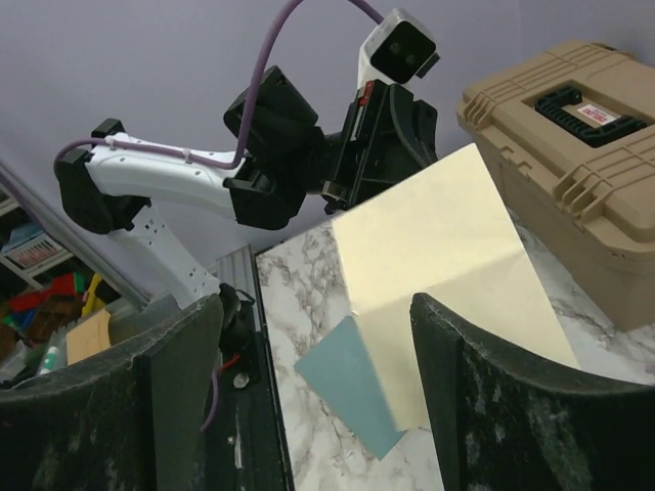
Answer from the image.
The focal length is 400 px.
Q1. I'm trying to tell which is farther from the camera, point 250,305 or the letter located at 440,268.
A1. point 250,305

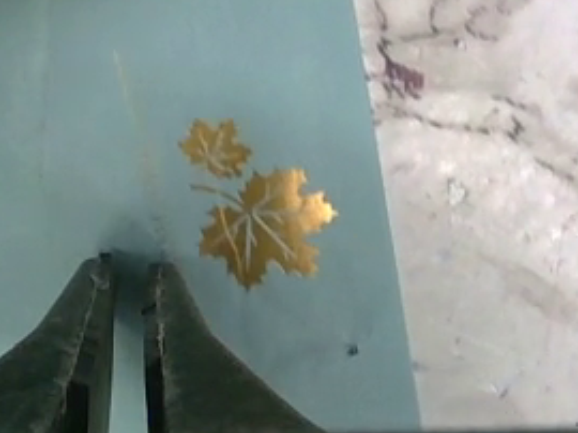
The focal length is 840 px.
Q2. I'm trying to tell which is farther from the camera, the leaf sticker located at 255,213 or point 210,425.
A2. the leaf sticker located at 255,213

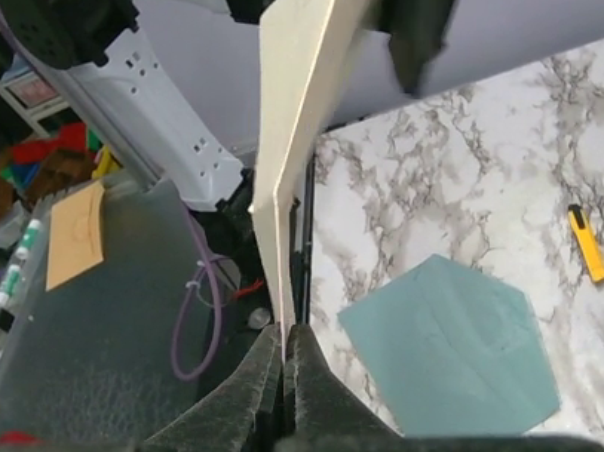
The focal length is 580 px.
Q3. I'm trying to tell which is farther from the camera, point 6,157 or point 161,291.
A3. point 6,157

